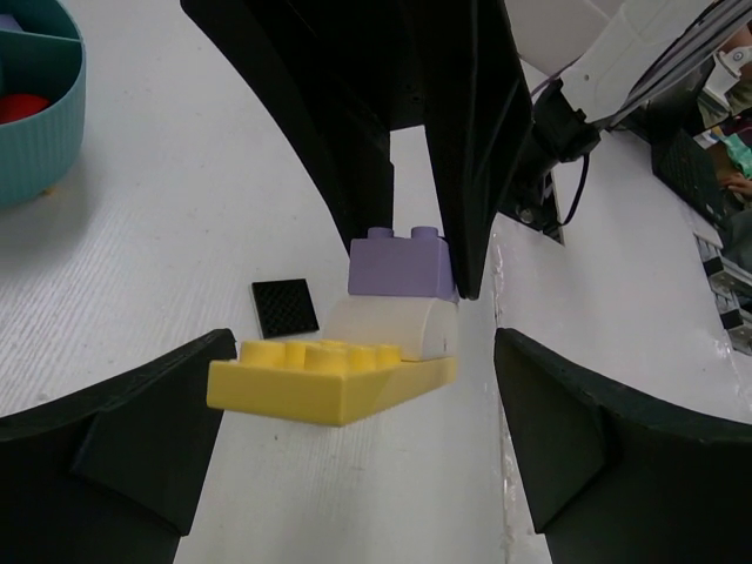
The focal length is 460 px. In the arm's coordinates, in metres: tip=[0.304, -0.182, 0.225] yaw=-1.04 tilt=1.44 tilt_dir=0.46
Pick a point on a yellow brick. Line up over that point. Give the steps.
Yellow brick: pixel (324, 382)
Spot straight below the gripper: (361, 338)
Gap right in the picture ≈ -0.031 m
Gap up in the picture ≈ -0.034 m
Picture right, in the arm's axes = (cos(yaw), sin(yaw)) = (cos(-1.04), sin(-1.04)) = (0.506, -0.862)
Picture up, in the arm's axes = (-sin(yaw), cos(yaw)) = (0.862, 0.506)
Move = gap right × picture right + gap up × picture up = -0.031 × (0.506, -0.862) + (-0.034) × (0.862, 0.506) = (-0.045, 0.010) m
Target = tip + move = (0.304, -0.182) + (-0.045, 0.010) = (0.259, -0.172) m
Distance to move = √((-0.045)² + 0.010²) = 0.046 m
Lined up before moving (within 0.02 m)? 0.046 ≥ 0.02, so no
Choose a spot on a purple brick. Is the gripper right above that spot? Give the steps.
Purple brick: pixel (390, 264)
Spot straight below the gripper: (361, 338)
Gap right in the picture ≈ 0.003 m
Gap up in the picture ≈ 0.020 m
Picture right, in the arm's axes = (cos(yaw), sin(yaw)) = (cos(-1.04), sin(-1.04)) = (0.506, -0.862)
Picture up, in the arm's axes = (-sin(yaw), cos(yaw)) = (0.862, 0.506)
Move = gap right × picture right + gap up × picture up = 0.003 × (0.506, -0.862) + 0.020 × (0.862, 0.506) = (0.019, 0.008) m
Target = tip + move = (0.304, -0.182) + (0.019, 0.008) = (0.323, -0.174) m
Distance to move = √(0.019² + 0.008²) = 0.021 m
Lined up (within 0.02 m)? 0.021 ≥ 0.02, so no
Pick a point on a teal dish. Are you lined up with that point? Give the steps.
Teal dish: pixel (42, 58)
Spot straight below the gripper: (361, 338)
Gap right in the picture ≈ -0.162 m
Gap up in the picture ≈ 0.202 m
Picture right, in the arm's axes = (cos(yaw), sin(yaw)) = (cos(-1.04), sin(-1.04)) = (0.506, -0.862)
Picture up, in the arm's axes = (-sin(yaw), cos(yaw)) = (0.862, 0.506)
Move = gap right × picture right + gap up × picture up = -0.162 × (0.506, -0.862) + 0.202 × (0.862, 0.506) = (0.092, 0.242) m
Target = tip + move = (0.304, -0.182) + (0.092, 0.242) = (0.396, 0.060) m
Distance to move = √(0.092² + 0.242²) = 0.259 m
Lined up (within 0.02 m)? 0.259 ≥ 0.02, so no
